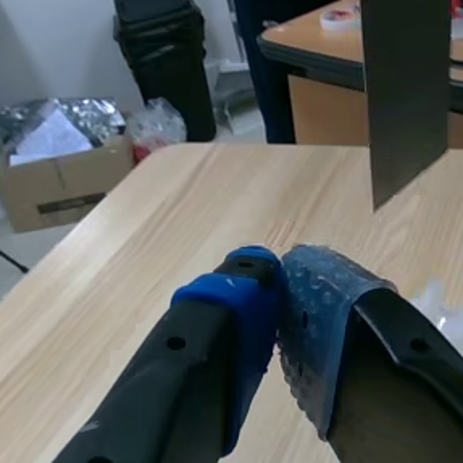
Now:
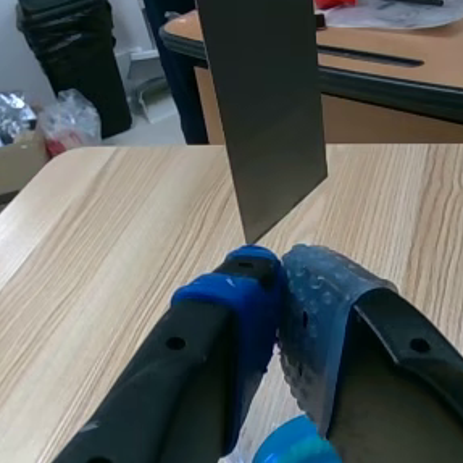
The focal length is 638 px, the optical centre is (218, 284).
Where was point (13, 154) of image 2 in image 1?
[102, 157]
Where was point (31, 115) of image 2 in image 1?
[120, 121]
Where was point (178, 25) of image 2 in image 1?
[276, 33]
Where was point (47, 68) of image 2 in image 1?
[139, 77]
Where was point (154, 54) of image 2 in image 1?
[242, 66]
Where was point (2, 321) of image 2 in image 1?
[105, 295]
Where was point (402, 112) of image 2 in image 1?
out of view
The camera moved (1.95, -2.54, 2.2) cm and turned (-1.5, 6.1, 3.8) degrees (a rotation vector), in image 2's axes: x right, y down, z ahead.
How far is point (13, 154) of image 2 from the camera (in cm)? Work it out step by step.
Same point in image 1: (102, 157)
Lens distortion: small
With the camera's turn undone = (102, 157) rotated by (1.5, -6.1, -3.8) degrees = (20, 146)
Disparity in y = 146 - 154 = -8 px, too small to triangulate
Estimated depth ≈ 202.0 cm
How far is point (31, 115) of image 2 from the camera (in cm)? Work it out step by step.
Same point in image 1: (120, 121)
Lens distortion: small
With the camera's turn undone = (120, 121) rotated by (1.5, -6.1, -3.8) degrees = (37, 108)
Disparity in y = 108 - 115 = -7 px, too small to triangulate
Estimated depth ≈ 212.6 cm
